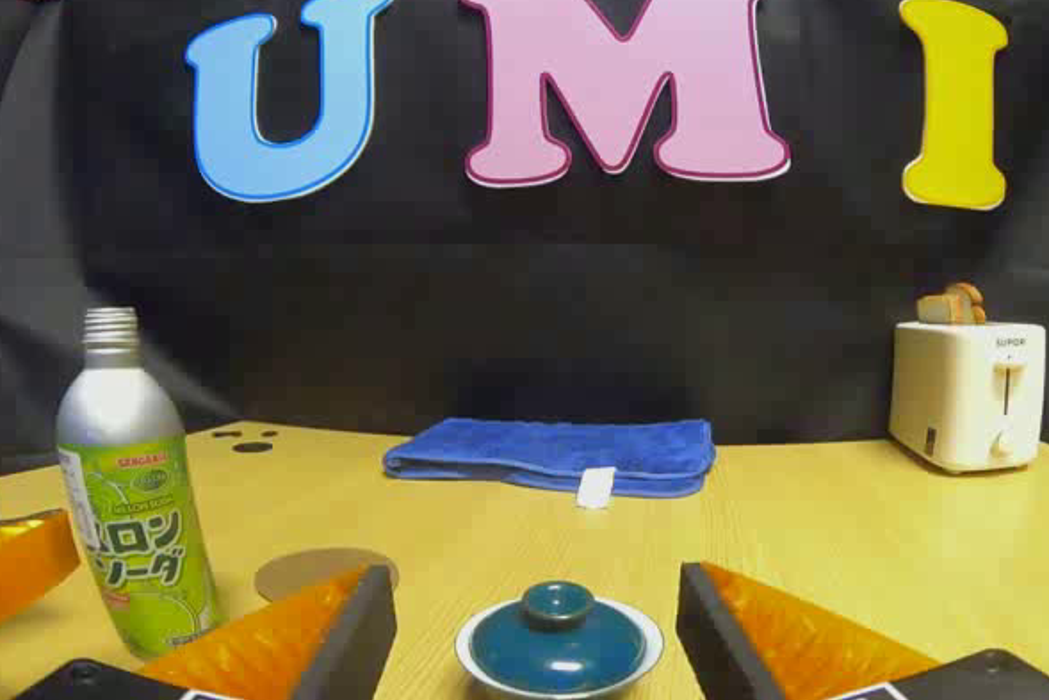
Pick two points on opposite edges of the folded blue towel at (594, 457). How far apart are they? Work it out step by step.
Real size ≈ 36.8 cm
Opposite edges: (385, 456), (715, 458)
Size in pixels = sqrt((715 - 385)^2 + (458 - 456)^2) = 330 px
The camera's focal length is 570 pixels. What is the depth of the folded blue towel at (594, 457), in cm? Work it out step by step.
Distance from the camera = focal length * real size / size in pixels = 570 * 36.8 / 330 = 63.6 cm
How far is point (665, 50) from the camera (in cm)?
57.5
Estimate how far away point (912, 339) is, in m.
0.577
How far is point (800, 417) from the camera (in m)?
0.679
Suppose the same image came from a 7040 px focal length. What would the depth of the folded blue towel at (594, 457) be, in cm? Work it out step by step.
Distance from the camera = focal length * real size / size in pixels = 7040 * 36.8 / 330 = 785.1 cm
